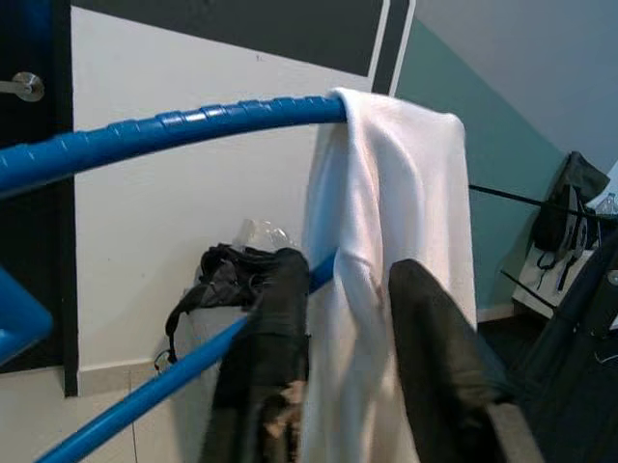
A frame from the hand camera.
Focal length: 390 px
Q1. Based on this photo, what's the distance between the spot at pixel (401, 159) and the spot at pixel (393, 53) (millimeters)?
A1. 1163

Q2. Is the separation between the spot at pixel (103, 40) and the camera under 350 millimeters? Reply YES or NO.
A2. NO.

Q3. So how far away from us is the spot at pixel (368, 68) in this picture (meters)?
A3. 1.13

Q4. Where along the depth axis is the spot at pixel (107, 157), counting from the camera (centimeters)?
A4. 10

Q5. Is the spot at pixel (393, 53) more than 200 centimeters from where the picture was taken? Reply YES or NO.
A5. NO.

